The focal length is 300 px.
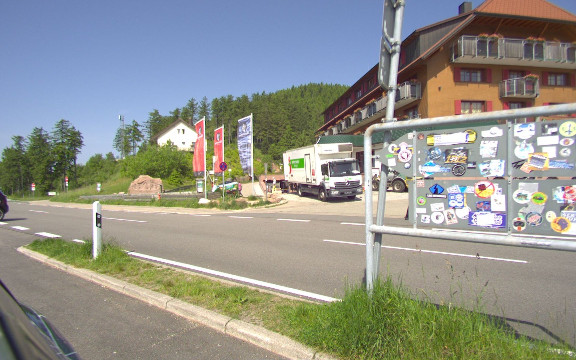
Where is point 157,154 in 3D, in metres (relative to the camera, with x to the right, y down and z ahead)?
(-17.89, -3.31, 42.31)

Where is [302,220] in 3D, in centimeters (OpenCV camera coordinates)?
(82, 170, 1260)

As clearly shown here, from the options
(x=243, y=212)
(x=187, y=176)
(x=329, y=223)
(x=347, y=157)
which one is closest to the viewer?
(x=329, y=223)

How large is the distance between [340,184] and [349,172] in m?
1.05

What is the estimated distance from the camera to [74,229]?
10787 mm

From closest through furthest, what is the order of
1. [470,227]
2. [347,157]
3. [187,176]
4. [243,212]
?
[470,227] → [243,212] → [347,157] → [187,176]

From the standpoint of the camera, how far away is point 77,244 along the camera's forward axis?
7.57 meters

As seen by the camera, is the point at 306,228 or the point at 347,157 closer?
the point at 306,228

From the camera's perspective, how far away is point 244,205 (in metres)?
18.3

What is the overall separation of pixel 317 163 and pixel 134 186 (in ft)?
81.1

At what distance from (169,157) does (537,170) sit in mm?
43764

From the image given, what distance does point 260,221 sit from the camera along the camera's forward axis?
1278cm

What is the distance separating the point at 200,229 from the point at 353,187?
36.1 feet

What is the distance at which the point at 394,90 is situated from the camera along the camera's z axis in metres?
2.33

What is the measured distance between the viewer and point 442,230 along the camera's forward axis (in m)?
9.12

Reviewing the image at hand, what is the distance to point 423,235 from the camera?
8.28 metres

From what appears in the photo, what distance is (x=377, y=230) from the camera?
9.37 metres

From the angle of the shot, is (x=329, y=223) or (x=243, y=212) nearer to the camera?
(x=329, y=223)

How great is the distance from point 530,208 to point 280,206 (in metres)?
17.3

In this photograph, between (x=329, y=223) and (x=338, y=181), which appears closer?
(x=329, y=223)

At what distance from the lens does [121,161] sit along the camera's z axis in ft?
162

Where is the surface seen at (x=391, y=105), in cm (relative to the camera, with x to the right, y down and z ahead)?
(83, -55, 231)

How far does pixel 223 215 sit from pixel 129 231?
6.68 m
